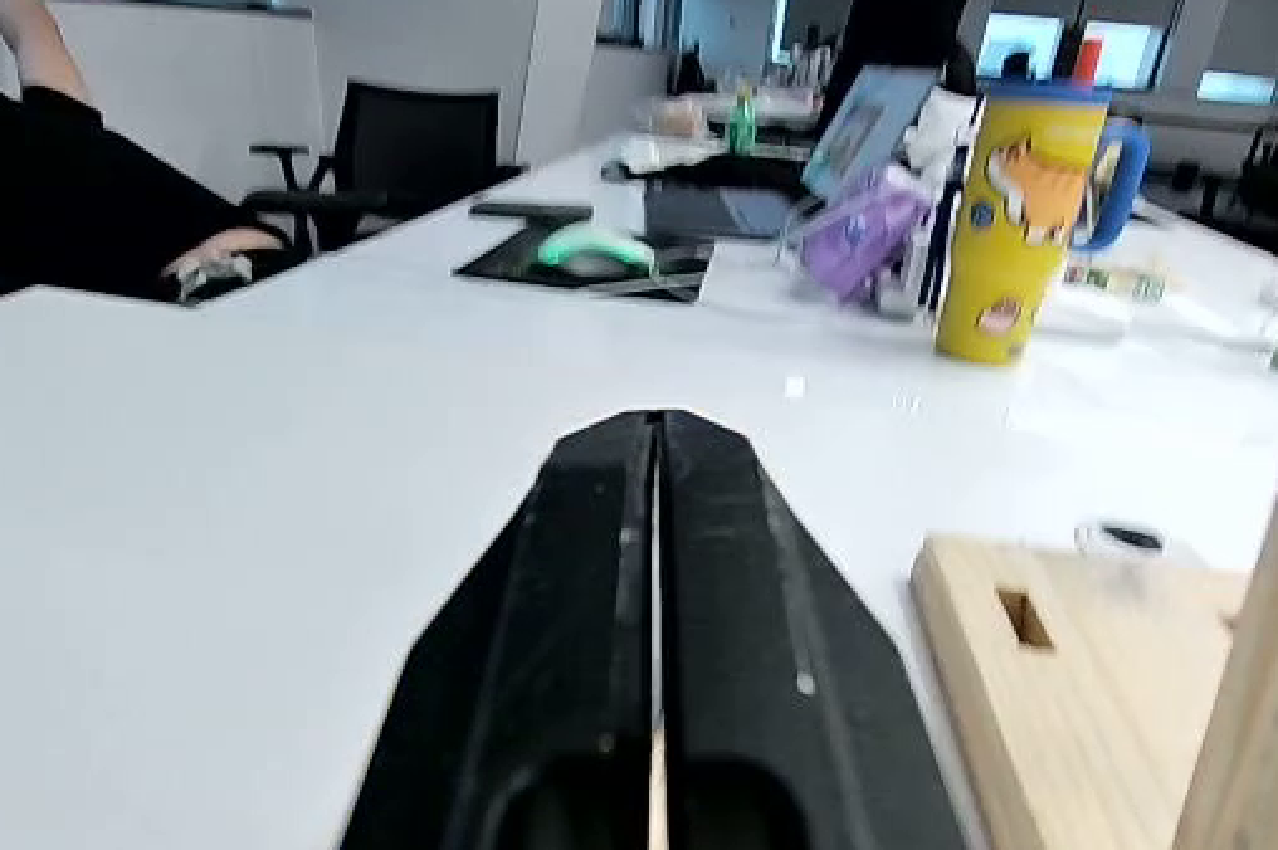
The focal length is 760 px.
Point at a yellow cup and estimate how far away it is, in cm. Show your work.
Location: (1040, 137)
Endpoints: (974, 359), (1054, 87)
Size in the image = √((1054 − 974)² + (359 − 87)²) = 284 px
Actual size ≈ 20.4 cm
Depth = focal length × actual size / size in the image = 760 × 20.4 / 284 = 54.6 cm
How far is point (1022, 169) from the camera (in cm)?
55.1
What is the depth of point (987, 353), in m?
0.61
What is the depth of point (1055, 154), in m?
0.54
